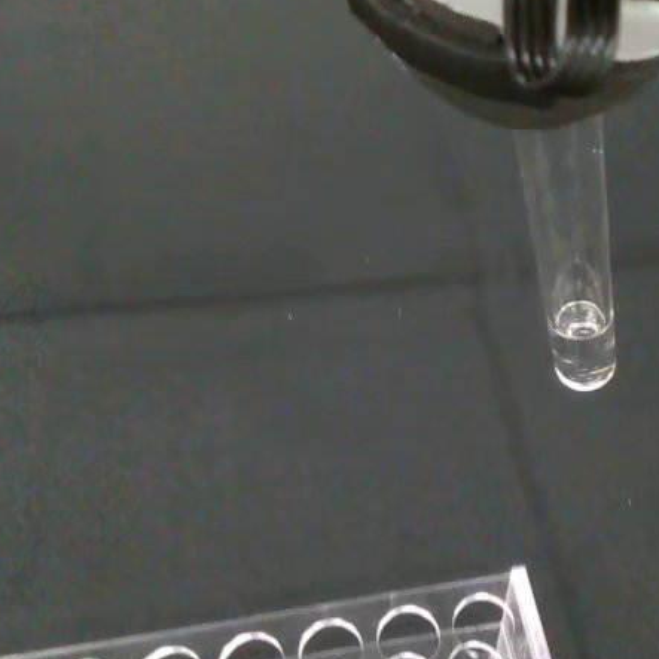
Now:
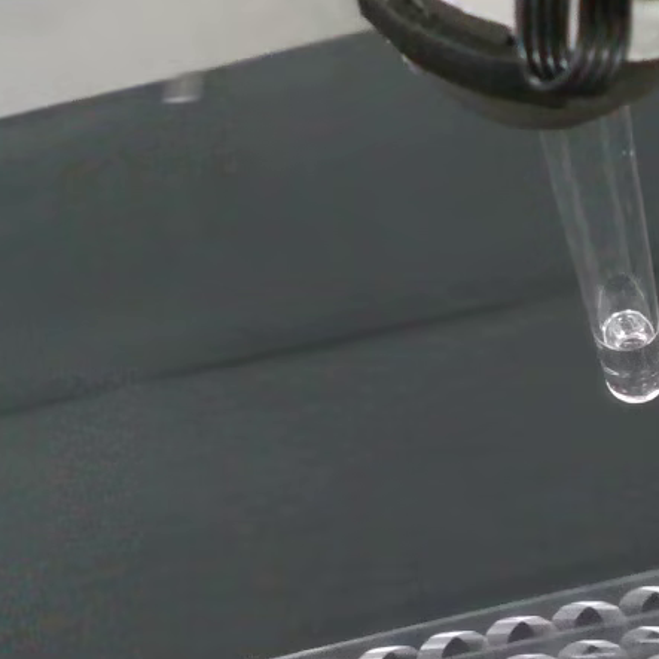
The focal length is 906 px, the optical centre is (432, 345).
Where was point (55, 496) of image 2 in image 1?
out of view
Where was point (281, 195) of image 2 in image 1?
[22, 150]
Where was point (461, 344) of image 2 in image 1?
[193, 337]
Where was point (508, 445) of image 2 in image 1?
[221, 453]
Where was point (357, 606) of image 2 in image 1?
[0, 624]
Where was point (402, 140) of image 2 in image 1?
[174, 113]
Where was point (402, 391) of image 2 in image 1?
[112, 382]
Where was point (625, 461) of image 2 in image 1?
[345, 482]
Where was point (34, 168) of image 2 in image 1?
out of view
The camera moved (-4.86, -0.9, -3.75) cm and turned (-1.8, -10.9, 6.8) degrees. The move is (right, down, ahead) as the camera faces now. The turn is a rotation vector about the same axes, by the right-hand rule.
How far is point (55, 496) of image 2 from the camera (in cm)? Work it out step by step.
Match in image 1: out of view, so can't triangulate
Depth ~ 49.3 cm
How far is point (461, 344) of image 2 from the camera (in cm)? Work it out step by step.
Match in image 1: (193, 337)
Lens distortion: small
With the camera's turn undone = (193, 337) rotated by (1.8, 10.9, -6.8) degrees = (369, 327)
Shift in x = 369 - 461 = -92 px
Pixels from centre = 369 - 432 = -63 px
Depth = (focal length * move right - pixels from centre * move ahead) / shift = (906 * (-4.86) - (-63) * (-3.75)) / (-92) = (-4403.16 - 236.25) / (-92) = -4639.41 / (-92) = 50.4 cm
